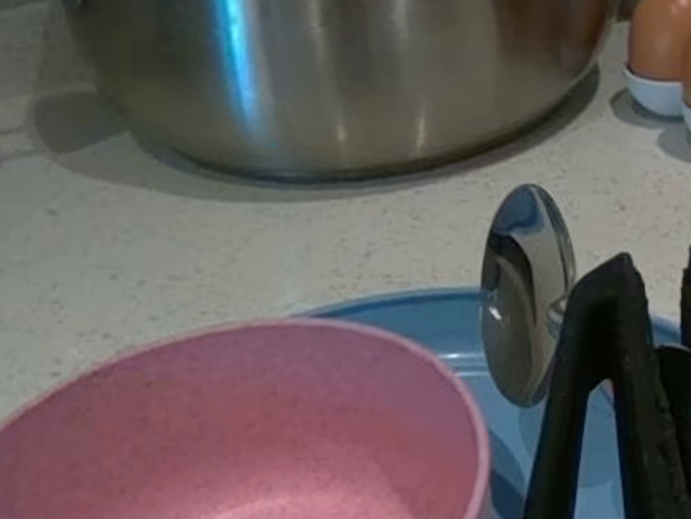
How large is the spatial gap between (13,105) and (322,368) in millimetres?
389

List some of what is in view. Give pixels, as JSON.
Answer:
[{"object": "slim silver metal spoon", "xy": [527, 291]}]

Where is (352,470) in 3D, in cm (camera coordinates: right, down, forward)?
(0.2, 5.4, 27.6)

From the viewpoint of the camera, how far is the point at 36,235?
47.2 centimetres

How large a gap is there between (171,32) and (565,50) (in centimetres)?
15.6

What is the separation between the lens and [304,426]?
27.6 centimetres

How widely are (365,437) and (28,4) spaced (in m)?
0.422

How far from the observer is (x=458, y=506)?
0.240 metres

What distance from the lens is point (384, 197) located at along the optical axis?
0.448 metres

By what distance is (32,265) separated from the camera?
1.473ft

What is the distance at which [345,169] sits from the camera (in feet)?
1.489

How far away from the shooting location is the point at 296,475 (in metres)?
0.281

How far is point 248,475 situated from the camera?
28.2cm

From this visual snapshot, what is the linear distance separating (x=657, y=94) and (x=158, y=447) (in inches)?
10.59

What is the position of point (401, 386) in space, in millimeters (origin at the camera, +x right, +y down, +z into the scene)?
(13, 30, 251)
